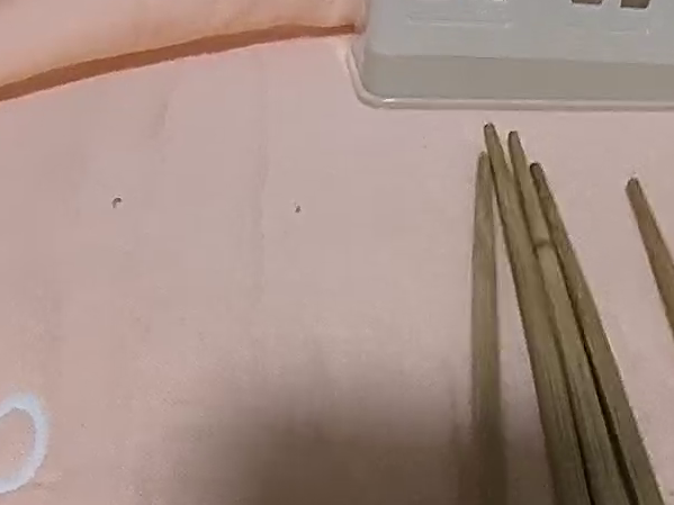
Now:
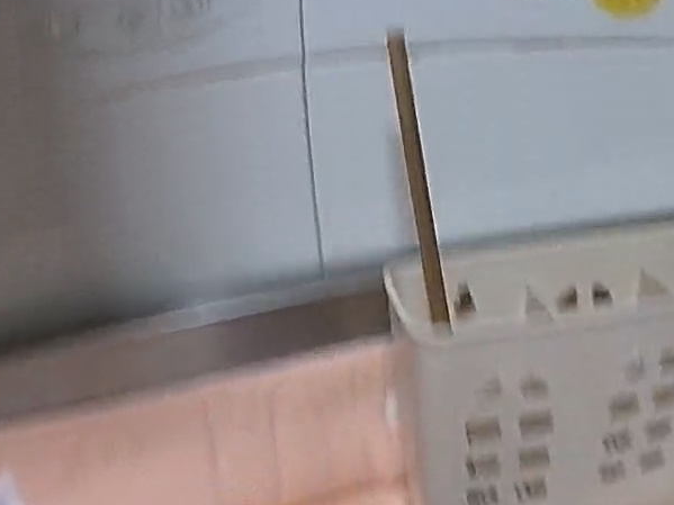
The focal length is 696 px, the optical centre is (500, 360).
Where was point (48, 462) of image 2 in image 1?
out of view
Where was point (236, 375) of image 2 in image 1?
out of view
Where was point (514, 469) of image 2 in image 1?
out of view
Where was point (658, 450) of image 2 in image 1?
out of view
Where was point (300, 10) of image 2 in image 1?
out of view
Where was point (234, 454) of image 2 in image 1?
out of view
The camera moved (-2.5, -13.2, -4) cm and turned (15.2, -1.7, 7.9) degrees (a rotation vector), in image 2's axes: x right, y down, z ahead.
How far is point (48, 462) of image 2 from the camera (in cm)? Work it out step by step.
Same point in image 1: out of view, so can't triangulate
Estimated depth ≈ 29.9 cm
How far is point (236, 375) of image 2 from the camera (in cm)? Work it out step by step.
Same point in image 1: out of view, so can't triangulate
Estimated depth ≈ 32.8 cm
